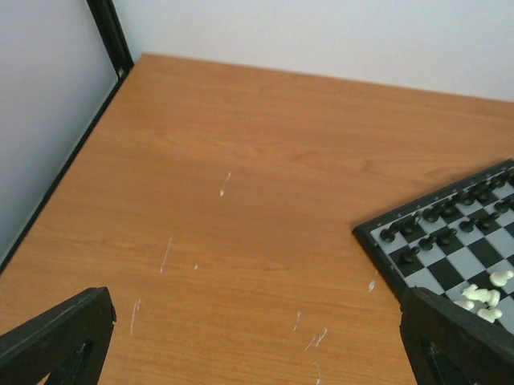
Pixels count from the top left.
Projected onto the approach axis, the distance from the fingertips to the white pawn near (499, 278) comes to 21 cm.
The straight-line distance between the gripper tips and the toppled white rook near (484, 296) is 36 cm.
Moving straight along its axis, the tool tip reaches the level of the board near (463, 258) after 23 cm.
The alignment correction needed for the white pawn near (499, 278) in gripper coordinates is 27 cm right and 16 cm down.
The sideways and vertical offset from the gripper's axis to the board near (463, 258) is 24 cm right and 15 cm down.
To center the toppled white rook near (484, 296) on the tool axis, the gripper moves 25 cm right and 17 cm down.
